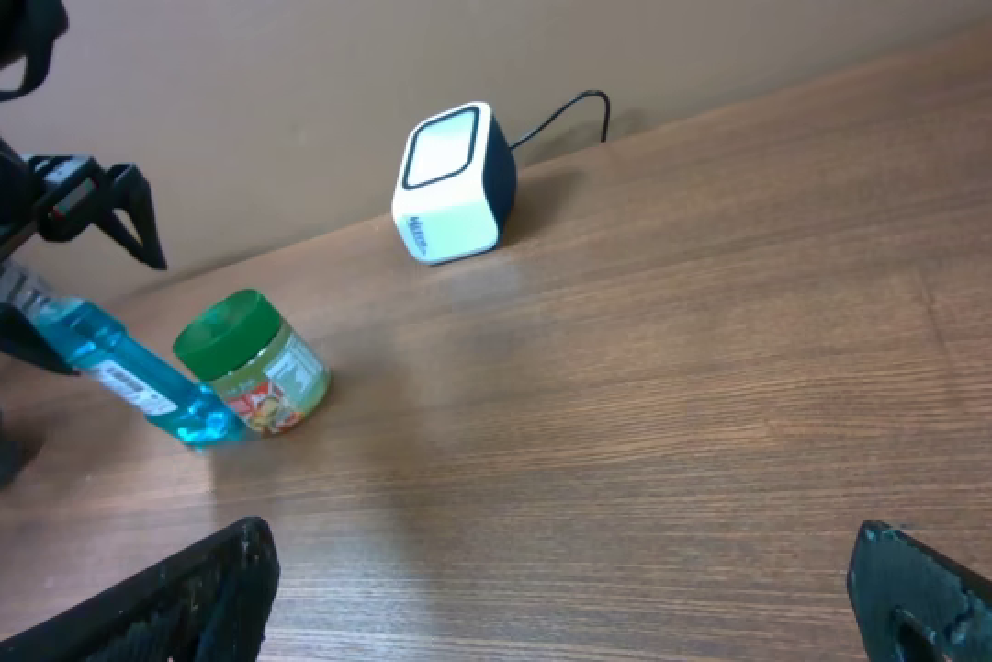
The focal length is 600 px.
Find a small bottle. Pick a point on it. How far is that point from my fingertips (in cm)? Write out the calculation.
Where the fingertips would meet: at (562, 549), depth ≈ 9.5 cm
Small bottle: at (179, 405), depth ≈ 41.9 cm
Ahead = object depth − fingertip depth = 41.9 − 9.5 = 32.4 cm
Right of the fingertips ≈ -27.2 cm
Down from the fingertips ≈ 1.9 cm
Straight-line distance = √(ahead² + right² + down²) = √(32.4² + (-27.2)² + 1.9²) = 42.3 cm
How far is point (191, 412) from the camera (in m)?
0.42
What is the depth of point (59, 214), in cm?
34.6
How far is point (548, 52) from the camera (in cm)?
55.2
